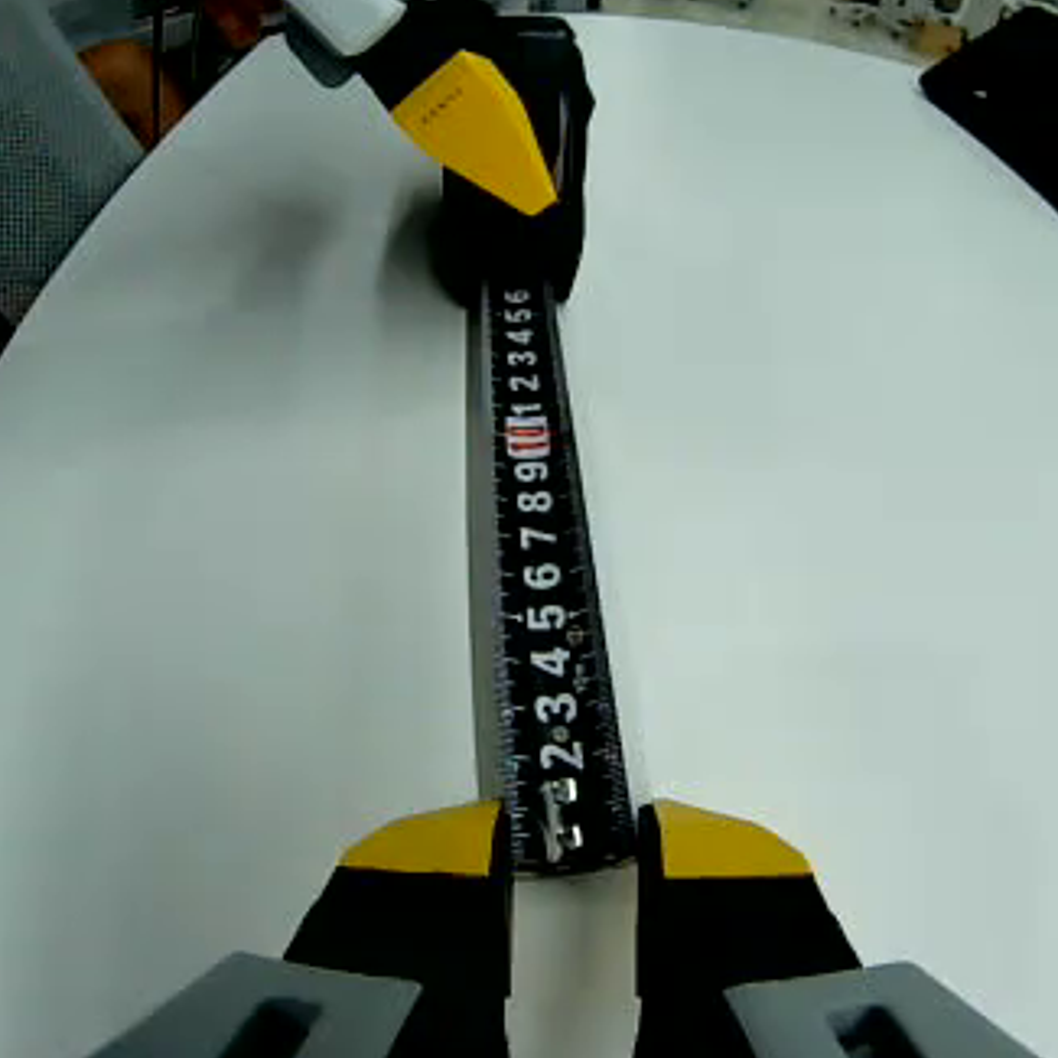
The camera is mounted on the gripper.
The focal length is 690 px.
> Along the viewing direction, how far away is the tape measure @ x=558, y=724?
0.118 meters
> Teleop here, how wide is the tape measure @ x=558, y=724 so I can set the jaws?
0.022 meters
